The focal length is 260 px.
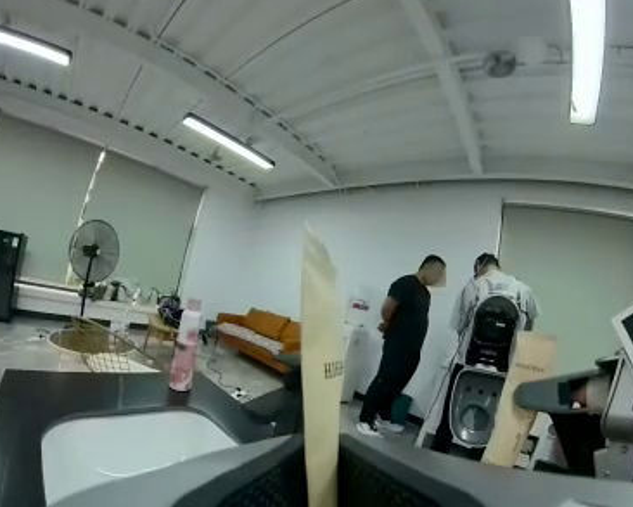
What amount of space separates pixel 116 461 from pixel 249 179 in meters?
5.061

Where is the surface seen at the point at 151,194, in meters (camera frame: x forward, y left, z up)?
(3.990, 2.698, 1.059)

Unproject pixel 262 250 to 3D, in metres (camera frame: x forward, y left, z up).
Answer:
(4.833, 1.005, 0.078)

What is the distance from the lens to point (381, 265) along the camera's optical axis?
3.305 metres

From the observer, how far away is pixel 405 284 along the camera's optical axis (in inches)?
85.65

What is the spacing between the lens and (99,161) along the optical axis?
131.70 inches

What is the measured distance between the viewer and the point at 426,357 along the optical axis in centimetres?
259.7

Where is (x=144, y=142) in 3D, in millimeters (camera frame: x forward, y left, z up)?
(3737, 2693, 1861)

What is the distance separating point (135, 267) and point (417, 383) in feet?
14.634

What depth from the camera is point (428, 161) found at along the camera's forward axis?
3073 mm

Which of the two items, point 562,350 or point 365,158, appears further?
point 365,158

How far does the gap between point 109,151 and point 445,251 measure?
4954mm

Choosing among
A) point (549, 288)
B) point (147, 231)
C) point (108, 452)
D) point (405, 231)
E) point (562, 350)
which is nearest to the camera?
point (108, 452)

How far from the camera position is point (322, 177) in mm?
3707

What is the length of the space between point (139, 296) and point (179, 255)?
39.16 inches

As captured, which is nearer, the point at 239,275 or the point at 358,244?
the point at 358,244

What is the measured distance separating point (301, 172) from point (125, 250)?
306.6 cm

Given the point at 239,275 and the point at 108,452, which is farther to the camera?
the point at 239,275

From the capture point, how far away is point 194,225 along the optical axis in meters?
4.519

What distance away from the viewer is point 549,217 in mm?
2340

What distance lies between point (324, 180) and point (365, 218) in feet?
2.663

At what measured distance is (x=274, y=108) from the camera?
278.5 centimetres

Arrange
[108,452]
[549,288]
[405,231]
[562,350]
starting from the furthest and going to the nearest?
[405,231] → [549,288] → [562,350] → [108,452]
